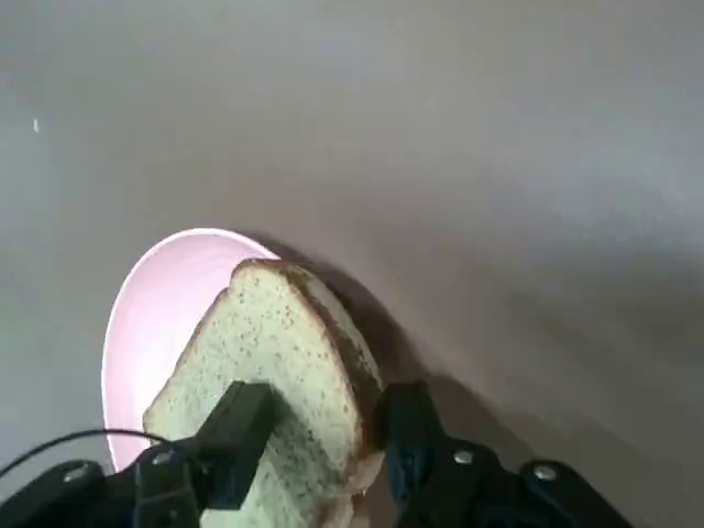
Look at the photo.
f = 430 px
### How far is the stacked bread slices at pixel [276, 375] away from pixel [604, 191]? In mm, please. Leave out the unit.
139

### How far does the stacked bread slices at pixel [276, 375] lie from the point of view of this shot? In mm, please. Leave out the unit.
164

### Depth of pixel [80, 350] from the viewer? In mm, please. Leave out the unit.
344

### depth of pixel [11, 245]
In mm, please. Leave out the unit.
408

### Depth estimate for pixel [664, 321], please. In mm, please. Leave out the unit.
143

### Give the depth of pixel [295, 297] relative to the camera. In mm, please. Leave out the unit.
161

